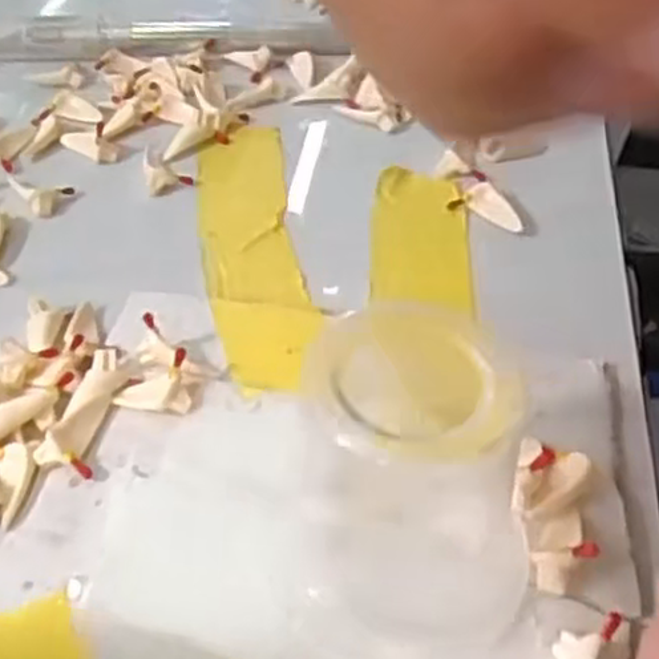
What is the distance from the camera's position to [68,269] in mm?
192

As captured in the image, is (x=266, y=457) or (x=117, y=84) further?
(x=117, y=84)

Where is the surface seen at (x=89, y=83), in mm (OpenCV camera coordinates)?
(-64, -66, 241)

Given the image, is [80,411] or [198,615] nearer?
[198,615]

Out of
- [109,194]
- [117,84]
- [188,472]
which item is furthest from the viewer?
[117,84]

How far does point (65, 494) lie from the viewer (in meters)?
0.150

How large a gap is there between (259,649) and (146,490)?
0.031m

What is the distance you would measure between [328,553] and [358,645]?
1.4cm

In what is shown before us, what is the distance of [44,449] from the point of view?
152 millimetres

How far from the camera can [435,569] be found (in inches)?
5.55

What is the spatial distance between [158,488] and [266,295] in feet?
0.158

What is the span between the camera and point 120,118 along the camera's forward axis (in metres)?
0.224

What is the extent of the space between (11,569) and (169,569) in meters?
0.024

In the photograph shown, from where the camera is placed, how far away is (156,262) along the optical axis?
19.6 cm

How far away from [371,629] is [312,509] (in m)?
0.020

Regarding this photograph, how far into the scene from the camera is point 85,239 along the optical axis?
200 mm

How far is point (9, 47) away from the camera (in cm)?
24.6

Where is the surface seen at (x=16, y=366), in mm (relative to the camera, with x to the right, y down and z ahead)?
(-56, 7, 164)

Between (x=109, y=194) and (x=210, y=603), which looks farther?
(x=109, y=194)

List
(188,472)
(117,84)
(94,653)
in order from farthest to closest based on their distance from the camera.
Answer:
(117,84) → (188,472) → (94,653)

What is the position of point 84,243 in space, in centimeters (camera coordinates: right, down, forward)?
(-5.3, -1.9, 19.9)

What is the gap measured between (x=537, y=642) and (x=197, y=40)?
17.6cm

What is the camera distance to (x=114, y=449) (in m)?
0.156
